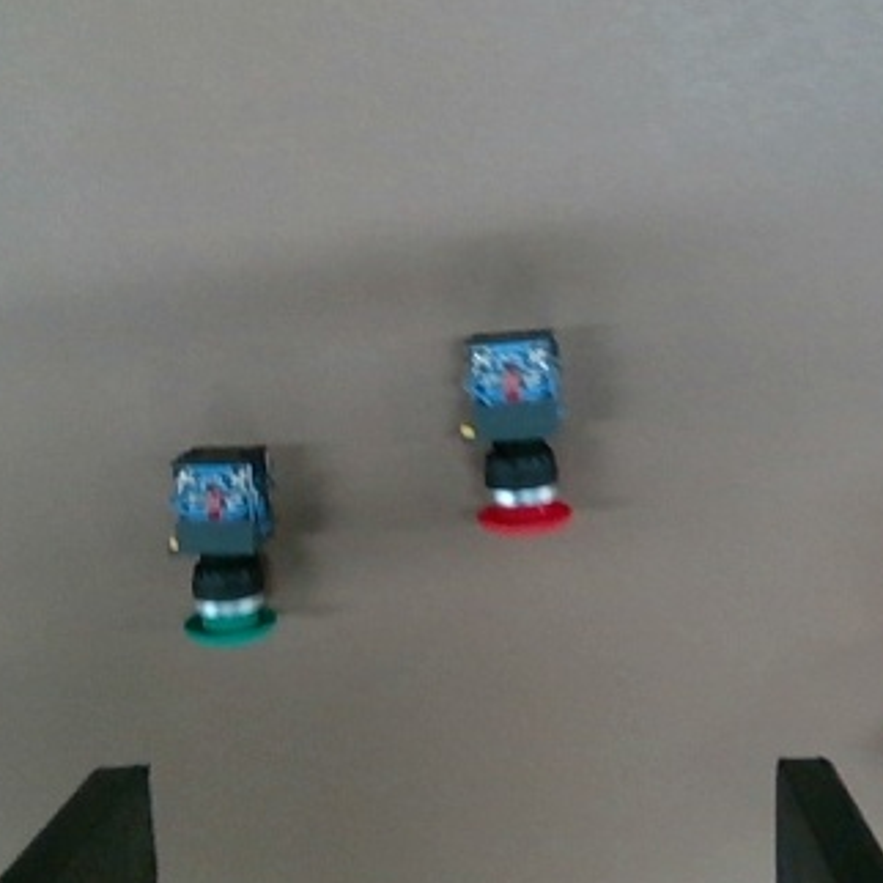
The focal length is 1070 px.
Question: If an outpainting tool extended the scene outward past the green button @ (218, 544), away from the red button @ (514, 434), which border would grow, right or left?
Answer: left

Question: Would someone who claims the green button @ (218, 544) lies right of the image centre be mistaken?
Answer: yes

